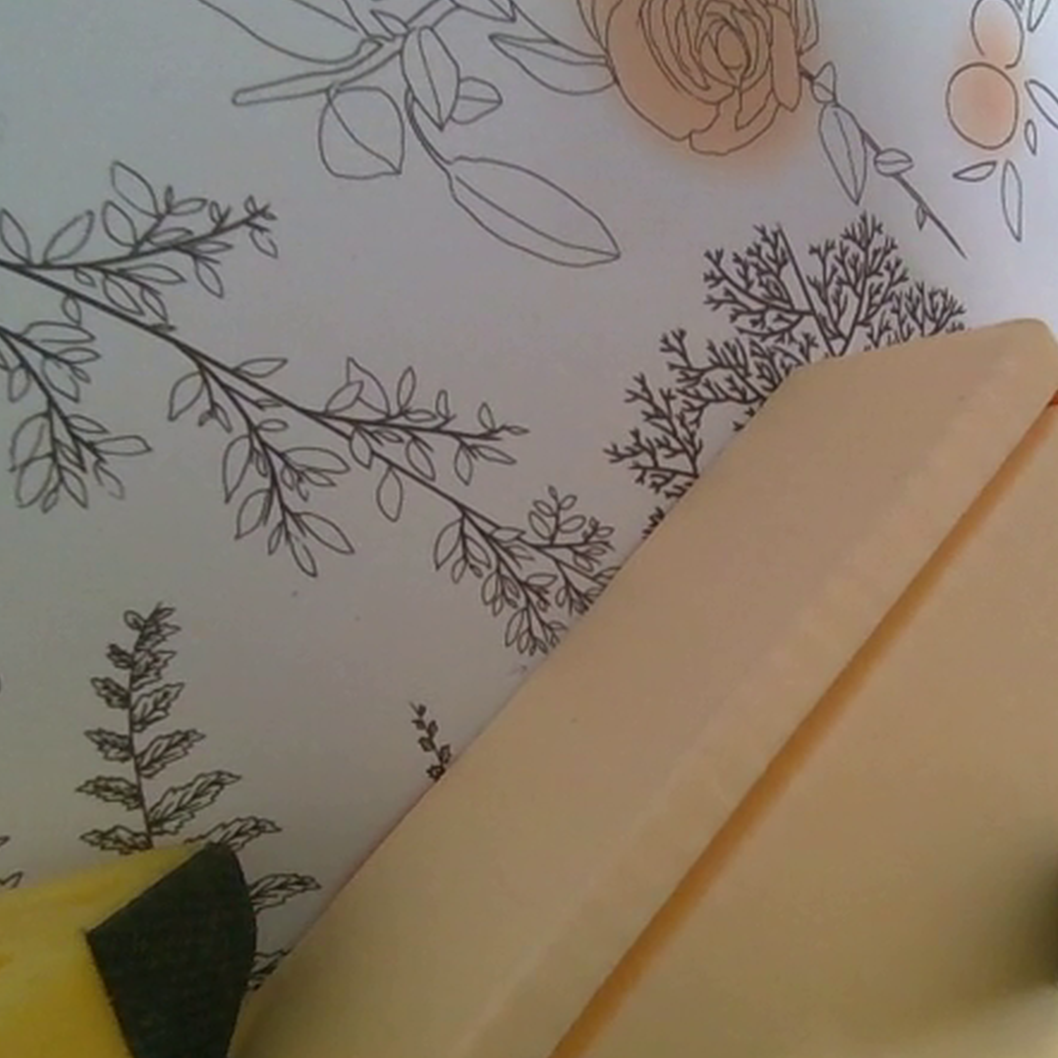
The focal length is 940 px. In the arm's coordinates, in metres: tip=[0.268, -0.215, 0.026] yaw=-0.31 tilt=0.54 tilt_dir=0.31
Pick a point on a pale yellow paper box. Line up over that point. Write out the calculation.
Pale yellow paper box: pixel (745, 867)
Going straight down, the gripper lands at: (658, 885)
Error right in the picture ≈ -0.001 m
Error up in the picture ≈ 0.011 m
Picture right, in the arm's axes = (cos(yaw), sin(yaw)) = (cos(-0.31), sin(-0.31)) = (0.952, -0.305)
Picture up, in the arm's axes = (-sin(yaw), cos(yaw)) = (0.305, 0.952)
Move = error right × picture right + error up × picture up = -0.001 × (0.952, -0.305) + 0.011 × (0.305, 0.952) = (0.002, 0.011) m
New position = tip + move = (0.268, -0.215) + (0.002, 0.011) = (0.270, -0.204) m
Distance to move = √(0.002² + 0.011²) = 0.011 m
Lined up before the move (within 0.02 m)? 0.011 < 0.02, so yes
